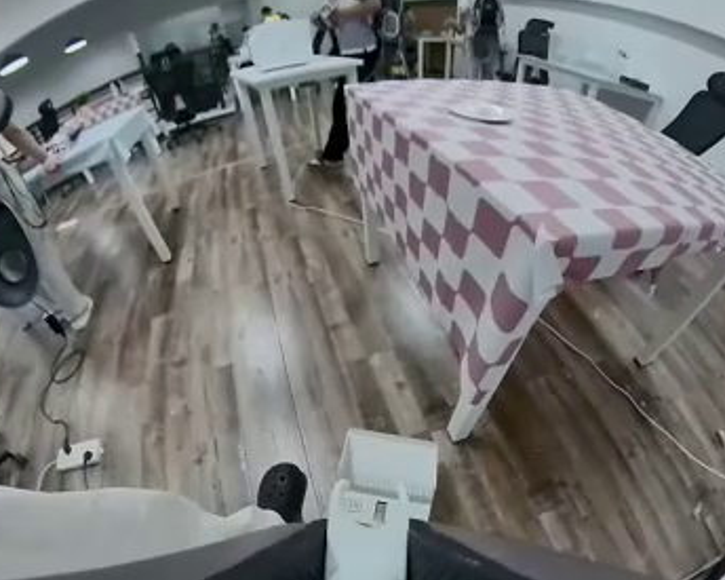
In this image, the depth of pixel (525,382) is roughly 102 cm.
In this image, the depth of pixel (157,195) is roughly 250 cm.
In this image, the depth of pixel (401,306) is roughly 131 cm.
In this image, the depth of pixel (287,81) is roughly 160 cm.
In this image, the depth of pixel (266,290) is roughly 145 cm.
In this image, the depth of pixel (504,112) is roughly 73 cm.
